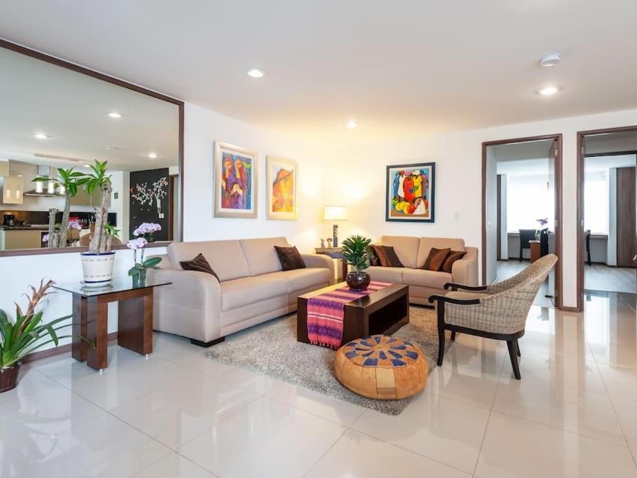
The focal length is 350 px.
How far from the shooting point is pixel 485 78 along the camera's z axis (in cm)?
311

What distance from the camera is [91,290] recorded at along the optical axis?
2540 mm

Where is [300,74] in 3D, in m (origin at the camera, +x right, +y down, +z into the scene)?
(-0.16, -1.43, 3.05)

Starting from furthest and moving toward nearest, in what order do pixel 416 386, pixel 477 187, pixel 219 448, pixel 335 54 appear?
1. pixel 477 187
2. pixel 335 54
3. pixel 416 386
4. pixel 219 448

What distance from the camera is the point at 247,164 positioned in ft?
15.1

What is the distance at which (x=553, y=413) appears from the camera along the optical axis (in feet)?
6.53

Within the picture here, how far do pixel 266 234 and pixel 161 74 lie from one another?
8.02 feet

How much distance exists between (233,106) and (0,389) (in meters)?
3.16

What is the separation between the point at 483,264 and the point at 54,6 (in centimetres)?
508

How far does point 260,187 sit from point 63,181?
2.39m

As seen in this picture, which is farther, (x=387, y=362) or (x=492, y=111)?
(x=492, y=111)

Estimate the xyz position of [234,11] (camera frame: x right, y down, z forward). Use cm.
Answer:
(-52, -141, 217)

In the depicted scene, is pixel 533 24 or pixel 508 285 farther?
pixel 508 285

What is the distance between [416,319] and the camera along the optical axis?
3815 millimetres

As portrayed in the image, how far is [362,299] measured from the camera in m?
3.02

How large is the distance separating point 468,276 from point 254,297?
99.8 inches

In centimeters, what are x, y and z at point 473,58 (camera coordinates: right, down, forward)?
(122, -142, 275)

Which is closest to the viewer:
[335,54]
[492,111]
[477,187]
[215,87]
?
[335,54]

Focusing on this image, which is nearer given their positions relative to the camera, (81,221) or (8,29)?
(8,29)

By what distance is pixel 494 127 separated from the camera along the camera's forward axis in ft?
15.5

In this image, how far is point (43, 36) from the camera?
8.03ft

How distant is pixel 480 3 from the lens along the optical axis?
2071mm

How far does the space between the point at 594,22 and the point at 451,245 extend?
9.75 ft
